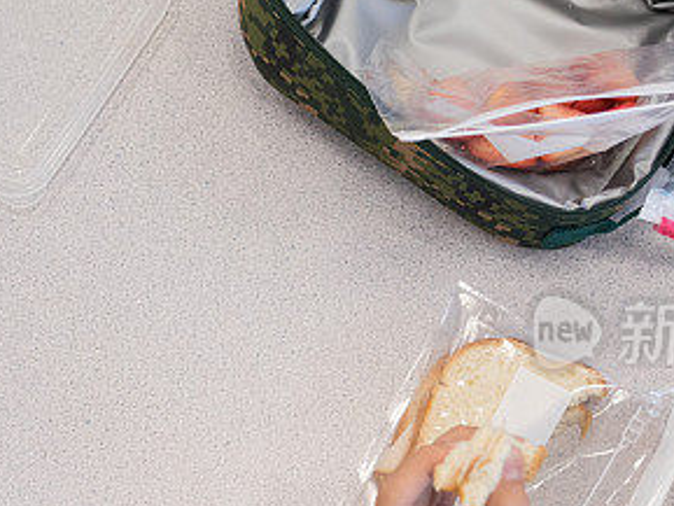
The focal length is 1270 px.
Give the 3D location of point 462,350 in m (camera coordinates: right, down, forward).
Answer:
(0.08, 0.07, 0.89)

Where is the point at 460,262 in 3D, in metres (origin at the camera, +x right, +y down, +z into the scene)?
(0.08, 0.01, 0.93)

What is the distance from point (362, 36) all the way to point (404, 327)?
0.70 feet

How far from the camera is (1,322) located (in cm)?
86

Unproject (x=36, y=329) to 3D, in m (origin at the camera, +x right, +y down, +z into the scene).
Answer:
(-0.21, 0.05, 0.87)

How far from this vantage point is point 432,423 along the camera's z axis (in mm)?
864

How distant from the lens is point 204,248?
0.90m

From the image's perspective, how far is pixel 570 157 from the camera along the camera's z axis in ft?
2.92

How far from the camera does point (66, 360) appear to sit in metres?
0.86

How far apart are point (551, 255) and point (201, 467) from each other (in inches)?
11.4

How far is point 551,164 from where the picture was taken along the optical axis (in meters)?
0.90

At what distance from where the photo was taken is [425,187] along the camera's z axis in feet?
3.01

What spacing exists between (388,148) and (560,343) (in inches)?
7.3

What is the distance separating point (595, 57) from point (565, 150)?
0.09 metres

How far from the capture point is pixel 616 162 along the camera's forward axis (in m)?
0.90

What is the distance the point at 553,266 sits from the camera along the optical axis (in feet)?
3.07

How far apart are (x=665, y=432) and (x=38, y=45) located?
0.52 meters

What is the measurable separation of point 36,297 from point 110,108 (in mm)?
151
